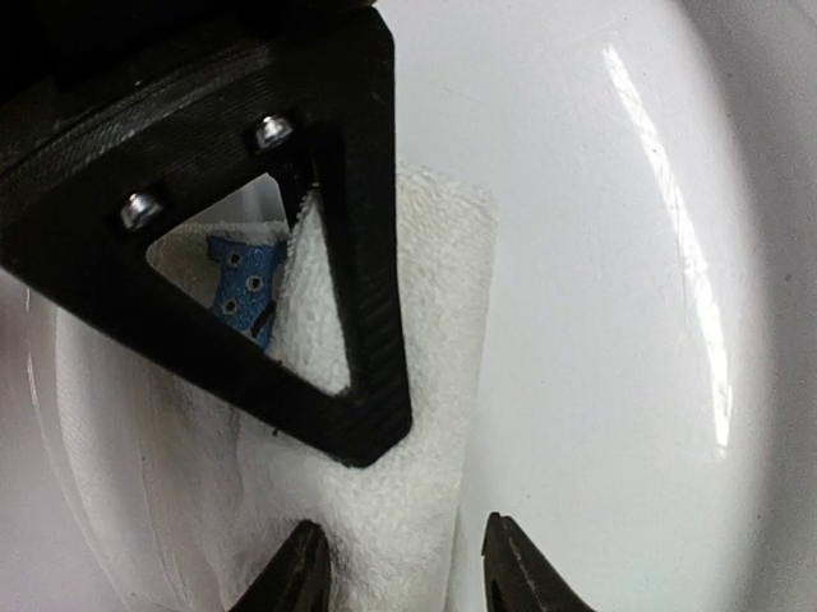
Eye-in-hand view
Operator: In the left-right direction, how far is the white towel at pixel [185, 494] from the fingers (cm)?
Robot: left 7.3
